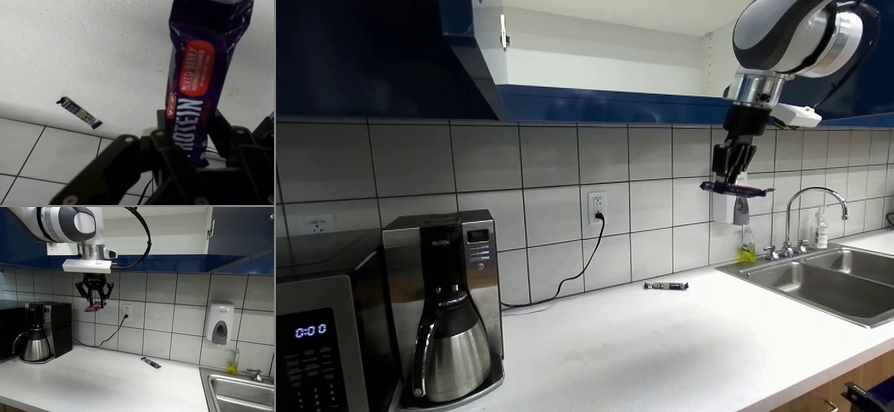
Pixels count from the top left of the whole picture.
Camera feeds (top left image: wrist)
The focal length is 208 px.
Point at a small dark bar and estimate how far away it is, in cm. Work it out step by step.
Pixel: (79, 113)
Edge pixels: (60, 99), (99, 126)
Span in the image = √((99 - 60)² + (126 - 99)²) = 47 px
Real span ≈ 16.1 cm
Distance from the camera = focal length × real span / span in the image = 208 × 16.1 / 47 = 71.3 cm
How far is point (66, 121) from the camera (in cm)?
73.8
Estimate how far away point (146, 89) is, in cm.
65.1
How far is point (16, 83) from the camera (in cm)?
64.1
